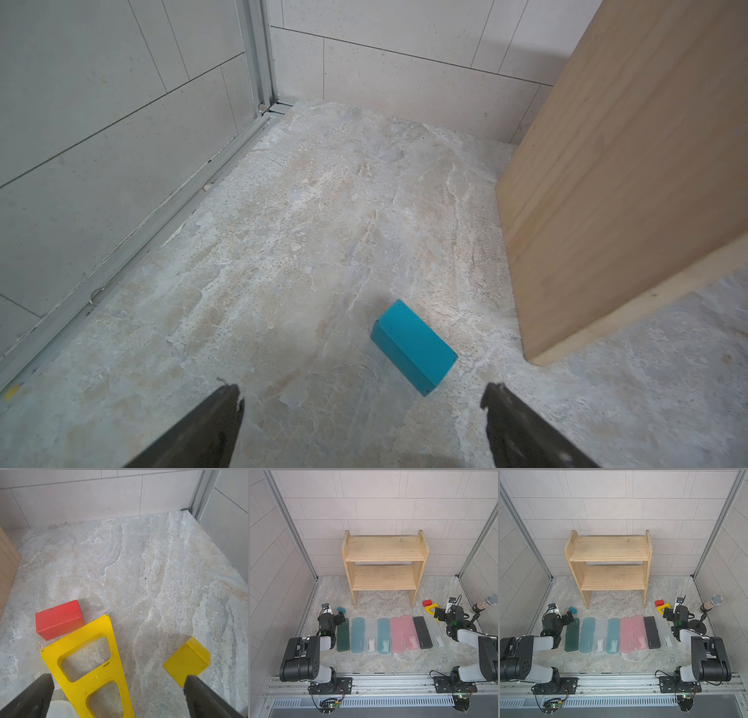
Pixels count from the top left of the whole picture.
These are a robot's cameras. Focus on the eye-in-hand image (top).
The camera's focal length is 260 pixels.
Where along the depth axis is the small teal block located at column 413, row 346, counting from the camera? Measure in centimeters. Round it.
16 centimetres
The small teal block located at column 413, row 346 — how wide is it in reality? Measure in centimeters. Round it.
3 centimetres
